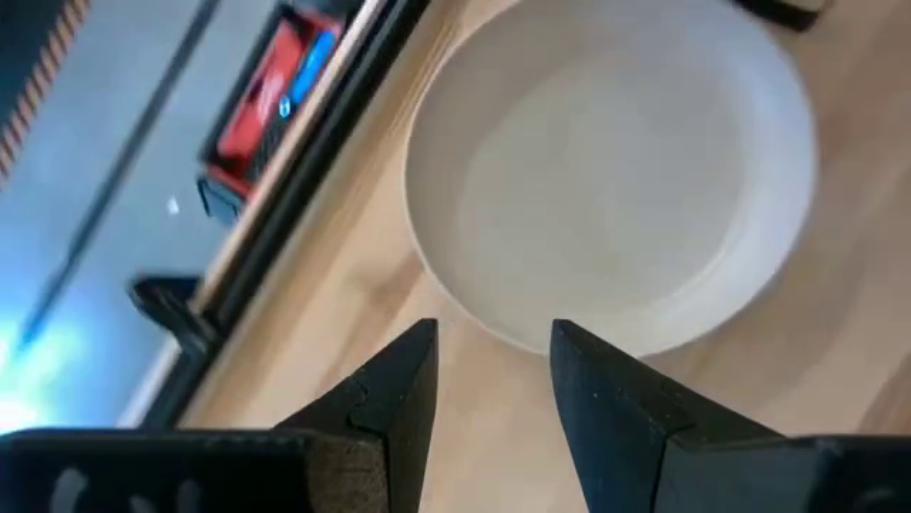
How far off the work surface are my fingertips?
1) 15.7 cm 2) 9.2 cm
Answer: 1
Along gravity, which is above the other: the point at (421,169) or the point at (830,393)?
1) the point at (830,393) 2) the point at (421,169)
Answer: 2
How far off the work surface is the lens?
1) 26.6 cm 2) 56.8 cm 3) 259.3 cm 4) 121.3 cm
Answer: 1
